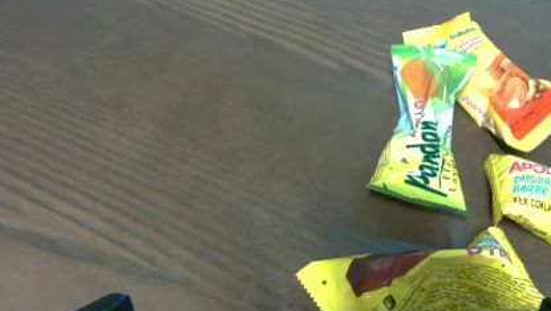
Can you tell me which is farther away, the spot at x=328, y=174 or the spot at x=304, y=302? Answer in a sentence.
Out of the spot at x=328, y=174 and the spot at x=304, y=302, the one further from the camera is the spot at x=328, y=174.
Tell me: the spot at x=88, y=79 or the spot at x=413, y=132, which is nearer the camera? Answer in a sentence.
From the camera's viewpoint, the closer of the spot at x=88, y=79 and the spot at x=413, y=132 is the spot at x=413, y=132.
Which has the lower depth value, the spot at x=432, y=237 or the spot at x=368, y=265? Answer in a sentence.
Between the spot at x=432, y=237 and the spot at x=368, y=265, the one that comes first in depth is the spot at x=368, y=265.
depth of the spot at x=21, y=190
In cm, please. Answer in a sentence.
The distance from the camera to the spot at x=21, y=190 is 24.3 cm.
How far apart, point to point, are the spot at x=413, y=132 and the spot at x=328, y=174, in cm? Answer in a sentence.
The real-world distance between the spot at x=413, y=132 and the spot at x=328, y=174 is approximately 5.5 cm.
